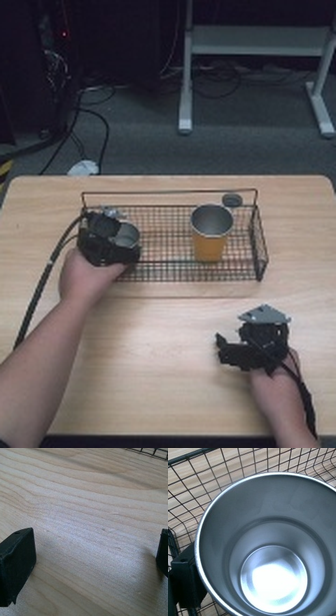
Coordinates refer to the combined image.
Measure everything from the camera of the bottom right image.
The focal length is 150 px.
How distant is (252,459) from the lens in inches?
8.06

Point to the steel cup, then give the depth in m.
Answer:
(284, 549), 0.125 m

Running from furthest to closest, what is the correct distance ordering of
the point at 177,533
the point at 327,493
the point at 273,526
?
the point at 177,533 → the point at 273,526 → the point at 327,493

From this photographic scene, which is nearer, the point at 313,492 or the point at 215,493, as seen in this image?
the point at 313,492

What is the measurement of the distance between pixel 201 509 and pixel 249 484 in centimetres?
11.5

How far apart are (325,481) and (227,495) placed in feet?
0.50

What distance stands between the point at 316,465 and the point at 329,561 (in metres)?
0.15

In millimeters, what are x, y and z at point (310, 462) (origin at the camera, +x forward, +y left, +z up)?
(194, -77, 91)

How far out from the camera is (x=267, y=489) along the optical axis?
0.09 m

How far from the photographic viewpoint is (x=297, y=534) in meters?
0.11

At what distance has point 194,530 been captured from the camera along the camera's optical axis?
6.74 inches

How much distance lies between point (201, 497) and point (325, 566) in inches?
6.15

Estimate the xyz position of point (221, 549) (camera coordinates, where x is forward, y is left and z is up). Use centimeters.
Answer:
(8.6, 1.7, -1.0)

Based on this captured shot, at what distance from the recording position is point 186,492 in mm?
193

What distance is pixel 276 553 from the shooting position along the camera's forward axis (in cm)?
12.8

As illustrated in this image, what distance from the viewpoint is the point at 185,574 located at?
0.07 m

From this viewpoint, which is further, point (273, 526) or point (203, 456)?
point (203, 456)

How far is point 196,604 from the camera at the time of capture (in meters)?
0.07
